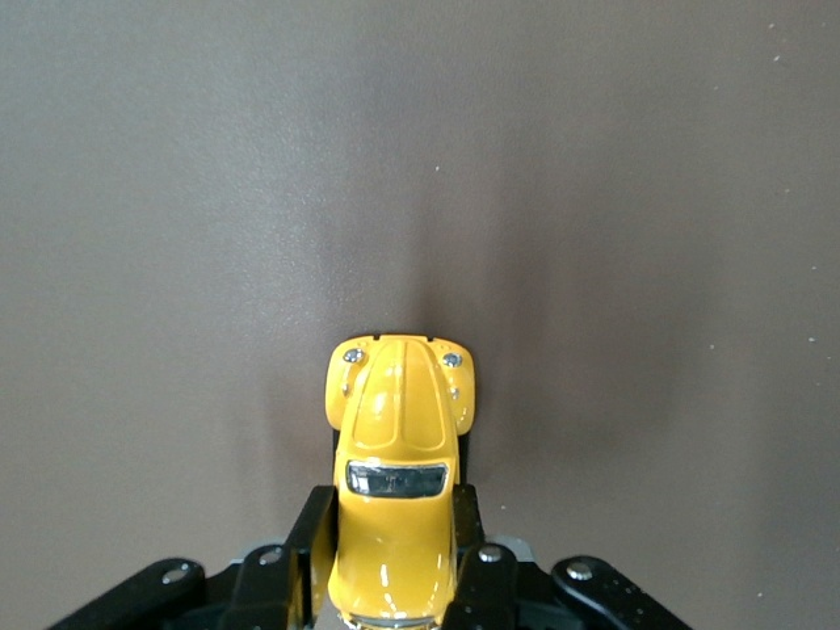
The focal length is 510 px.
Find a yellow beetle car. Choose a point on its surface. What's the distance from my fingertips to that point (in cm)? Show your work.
Where the fingertips would meet: pixel (392, 513), depth ~ 16.4 cm
Yellow beetle car: pixel (400, 390), depth ~ 14.6 cm
Forward = object depth - fingertip depth = 14.6 - 16.4 = -1.8 cm
Right of the fingertips ~ 0.4 cm
Down from the fingertips ~ -4.2 cm
Distance = sqrt(forward**2 + right**2 + down**2) = sqrt((-1.8)**2 + 0.4**2 + (-4.2)**2) = 4.6 cm
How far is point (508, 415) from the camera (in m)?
0.179
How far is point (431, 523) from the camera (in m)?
0.141
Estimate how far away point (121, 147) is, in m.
0.160
